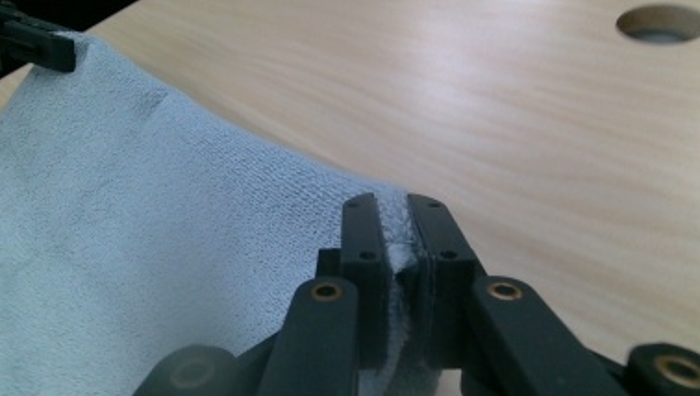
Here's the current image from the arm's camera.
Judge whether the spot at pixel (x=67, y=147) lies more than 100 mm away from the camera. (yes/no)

Yes.

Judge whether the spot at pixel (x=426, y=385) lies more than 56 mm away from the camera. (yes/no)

Yes.

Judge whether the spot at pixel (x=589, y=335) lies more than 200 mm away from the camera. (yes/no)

No.

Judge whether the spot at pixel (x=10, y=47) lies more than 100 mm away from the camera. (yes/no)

Yes.

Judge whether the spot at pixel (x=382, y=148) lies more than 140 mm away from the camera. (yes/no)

Yes.

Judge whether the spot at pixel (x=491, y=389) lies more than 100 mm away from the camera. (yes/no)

No.

